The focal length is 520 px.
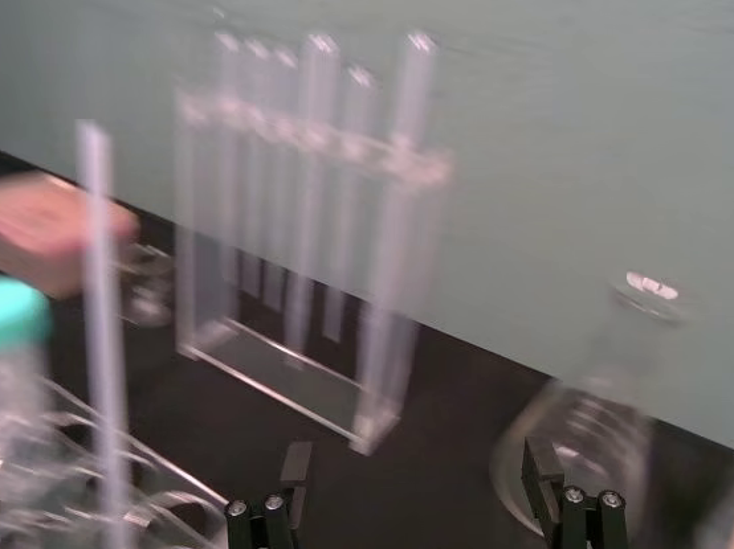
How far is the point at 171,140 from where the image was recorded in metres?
0.924

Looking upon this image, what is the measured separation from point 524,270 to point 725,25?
0.336 meters

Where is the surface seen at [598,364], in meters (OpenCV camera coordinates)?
(0.120, 0.047, 0.266)

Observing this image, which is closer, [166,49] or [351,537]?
[351,537]

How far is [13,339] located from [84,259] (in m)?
0.249

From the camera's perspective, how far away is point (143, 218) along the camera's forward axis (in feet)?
1.906

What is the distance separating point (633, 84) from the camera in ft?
1.785

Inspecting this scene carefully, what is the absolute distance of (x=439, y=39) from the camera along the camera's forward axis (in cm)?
63.1

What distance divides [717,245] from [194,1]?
2.579 ft

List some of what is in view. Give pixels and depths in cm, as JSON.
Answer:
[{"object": "stirring rod", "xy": [100, 334], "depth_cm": 20.5}]

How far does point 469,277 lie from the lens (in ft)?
2.382

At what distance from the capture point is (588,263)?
63.5cm

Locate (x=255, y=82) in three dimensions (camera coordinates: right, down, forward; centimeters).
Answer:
(-6.2, -10.7, 29.2)

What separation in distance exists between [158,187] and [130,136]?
0.102 metres

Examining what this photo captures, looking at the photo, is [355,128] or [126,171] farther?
[126,171]

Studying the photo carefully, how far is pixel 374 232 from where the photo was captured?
2.543ft

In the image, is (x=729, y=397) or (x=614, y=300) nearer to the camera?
(x=614, y=300)

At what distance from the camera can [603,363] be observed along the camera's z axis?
263 mm
